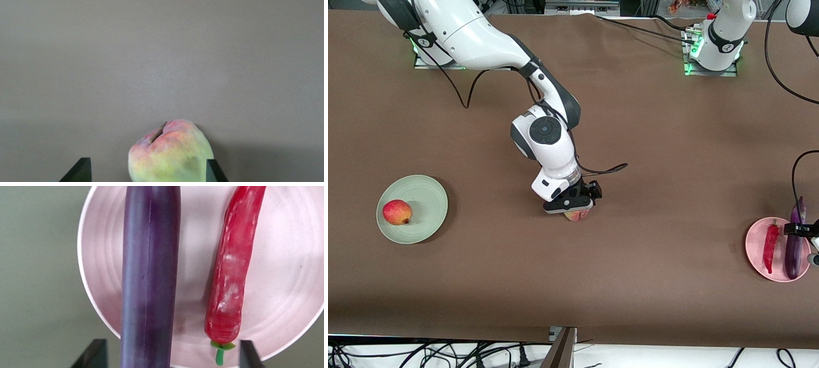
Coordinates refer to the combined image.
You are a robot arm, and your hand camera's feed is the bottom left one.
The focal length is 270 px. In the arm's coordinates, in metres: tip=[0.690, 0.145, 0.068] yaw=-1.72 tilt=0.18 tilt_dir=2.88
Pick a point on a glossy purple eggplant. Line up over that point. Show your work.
Glossy purple eggplant: at (148, 272)
Spot straight below the gripper: (176, 327)
Gap right in the picture ≈ -0.015 m
Gap up in the picture ≈ 0.045 m
Picture right, in the arm's axes = (cos(yaw), sin(yaw)) = (cos(-1.72), sin(-1.72)) = (-0.149, -0.989)
Picture up, in the arm's axes = (-sin(yaw), cos(yaw)) = (0.989, -0.149)
Move = gap right × picture right + gap up × picture up = -0.015 × (-0.149, -0.989) + 0.045 × (0.989, -0.149) = (0.047, 0.008) m
Goal = tip + move = (0.690, 0.145) + (0.047, 0.008) = (0.737, 0.153) m
Distance to move = √(0.047² + 0.008²) = 0.048 m
Lined up before the move (within 0.02 m)? 0.048 ≥ 0.02, so no
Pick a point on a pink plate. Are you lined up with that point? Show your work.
Pink plate: at (300, 251)
Spot straight below the gripper: (176, 327)
Gap right in the picture ≈ 0.099 m
Gap up in the picture ≈ 0.040 m
Picture right, in the arm's axes = (cos(yaw), sin(yaw)) = (cos(-1.72), sin(-1.72)) = (-0.149, -0.989)
Picture up, in the arm's axes = (-sin(yaw), cos(yaw)) = (0.989, -0.149)
Move = gap right × picture right + gap up × picture up = 0.099 × (-0.149, -0.989) + 0.040 × (0.989, -0.149) = (0.025, -0.104) m
Goal = tip + move = (0.690, 0.145) + (0.025, -0.104) = (0.715, 0.041) m
Distance to move = √(0.025² + (-0.104)²) = 0.107 m
Lined up (within 0.02 m)? 0.107 ≥ 0.02, so no
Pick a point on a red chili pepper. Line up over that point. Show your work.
Red chili pepper: at (239, 251)
Spot straight below the gripper: (176, 327)
Gap right in the picture ≈ 0.048 m
Gap up in the picture ≈ 0.045 m
Picture right, in the arm's axes = (cos(yaw), sin(yaw)) = (cos(-1.72), sin(-1.72)) = (-0.149, -0.989)
Picture up, in the arm's axes = (-sin(yaw), cos(yaw)) = (0.989, -0.149)
Move = gap right × picture right + gap up × picture up = 0.048 × (-0.149, -0.989) + 0.045 × (0.989, -0.149) = (0.037, -0.054) m
Goal = tip + move = (0.690, 0.145) + (0.037, -0.054) = (0.727, 0.091) m
Distance to move = √(0.037² + (-0.054)²) = 0.065 m
Lined up before the move (within 0.02 m)? 0.065 ≥ 0.02, so no
